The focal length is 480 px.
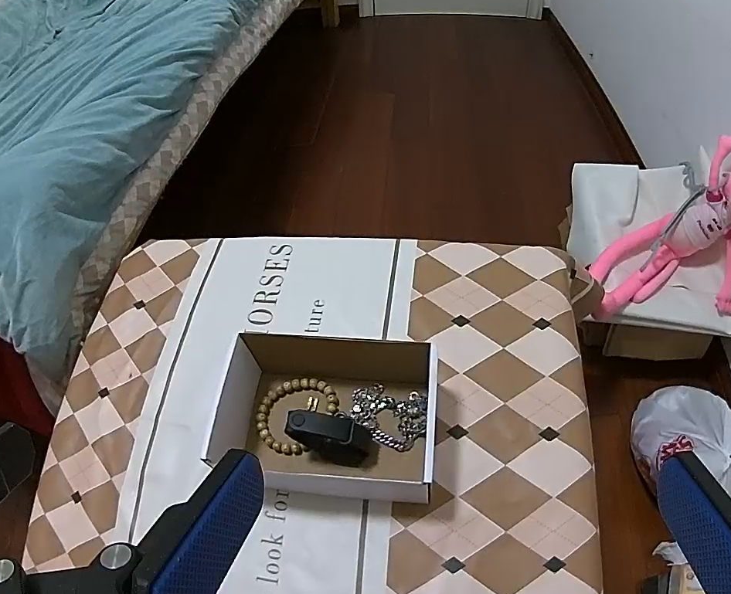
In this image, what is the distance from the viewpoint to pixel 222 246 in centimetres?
59.2

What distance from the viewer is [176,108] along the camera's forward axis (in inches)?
31.28

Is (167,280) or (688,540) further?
(167,280)

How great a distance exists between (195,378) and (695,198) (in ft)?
2.92

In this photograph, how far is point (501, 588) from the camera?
1.052ft

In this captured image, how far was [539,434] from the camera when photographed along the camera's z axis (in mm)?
398

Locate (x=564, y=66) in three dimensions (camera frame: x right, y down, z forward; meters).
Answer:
(0.806, -1.008, 1.741)

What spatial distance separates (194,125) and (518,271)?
70.9cm

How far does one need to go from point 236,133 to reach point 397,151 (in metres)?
0.60

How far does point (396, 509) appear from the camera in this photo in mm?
376

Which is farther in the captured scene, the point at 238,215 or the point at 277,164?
the point at 277,164

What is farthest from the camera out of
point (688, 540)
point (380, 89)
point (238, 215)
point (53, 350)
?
point (380, 89)

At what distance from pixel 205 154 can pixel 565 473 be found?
1.51 meters

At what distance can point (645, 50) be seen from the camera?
106.4cm

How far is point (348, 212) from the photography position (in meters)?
1.27

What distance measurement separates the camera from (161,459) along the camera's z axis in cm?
42.6

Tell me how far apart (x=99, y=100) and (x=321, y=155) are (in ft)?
2.77

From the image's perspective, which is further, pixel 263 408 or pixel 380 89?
pixel 380 89

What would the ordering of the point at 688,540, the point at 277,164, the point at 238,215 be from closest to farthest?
the point at 688,540 → the point at 238,215 → the point at 277,164

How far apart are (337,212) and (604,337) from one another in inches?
29.94

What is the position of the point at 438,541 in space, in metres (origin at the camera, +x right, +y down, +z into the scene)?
(0.054, 0.202, 0.355)

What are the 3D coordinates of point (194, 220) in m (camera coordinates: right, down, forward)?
(-0.509, -0.223, 1.326)

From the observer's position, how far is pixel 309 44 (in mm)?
2038
